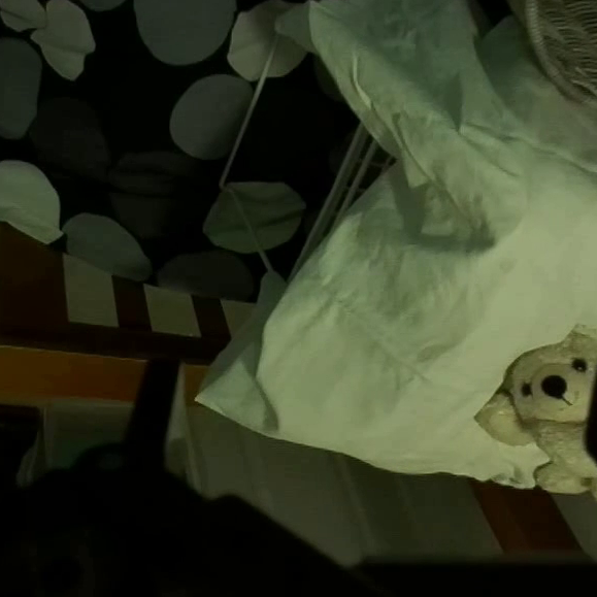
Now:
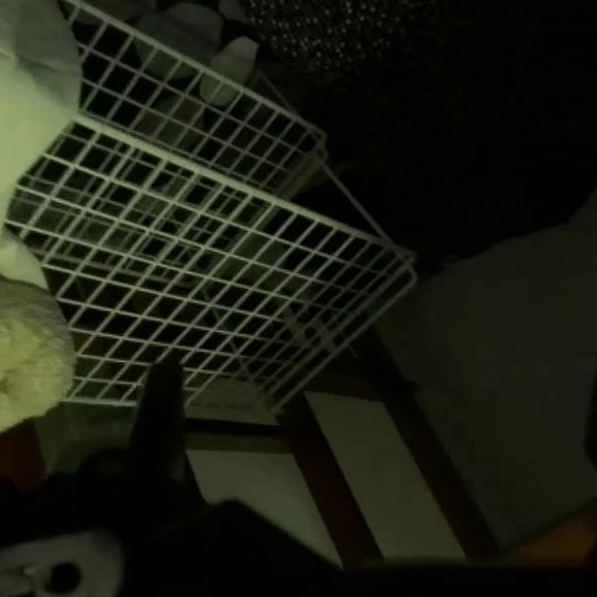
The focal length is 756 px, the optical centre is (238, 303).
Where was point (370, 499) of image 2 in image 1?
out of view
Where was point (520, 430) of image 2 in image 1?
out of view
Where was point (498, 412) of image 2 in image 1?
out of view
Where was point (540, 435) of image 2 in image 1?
out of view
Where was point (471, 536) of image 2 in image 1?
out of view
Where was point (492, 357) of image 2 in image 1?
out of view
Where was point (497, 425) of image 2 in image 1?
out of view
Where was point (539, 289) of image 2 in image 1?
out of view
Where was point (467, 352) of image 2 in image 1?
out of view
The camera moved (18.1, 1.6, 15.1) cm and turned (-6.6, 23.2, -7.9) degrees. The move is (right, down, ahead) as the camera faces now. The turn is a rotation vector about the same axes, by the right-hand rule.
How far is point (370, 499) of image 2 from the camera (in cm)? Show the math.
Same point in image 1: out of view, so can't triangulate
Depth ≈ 127.0 cm
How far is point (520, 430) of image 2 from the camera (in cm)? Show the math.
Same point in image 1: out of view, so can't triangulate
Depth ≈ 138.8 cm
